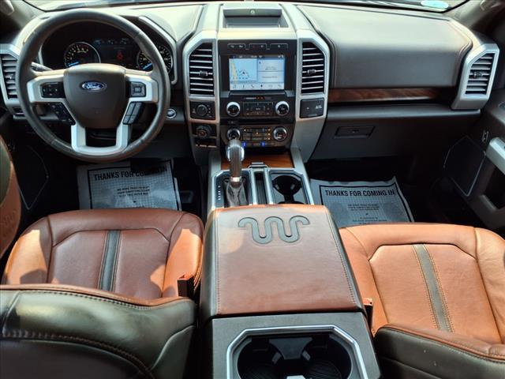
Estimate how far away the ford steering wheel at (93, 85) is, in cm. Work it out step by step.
Edge pixels: (16, 85), (171, 85)
Actual size: about 41.1 cm
Apparent size = 171 - 16 = 155 px
Focal length: about 390 px
Depth = focal length * actual size / apparent size = 390 * 41.1 / 155 = 103.4 cm
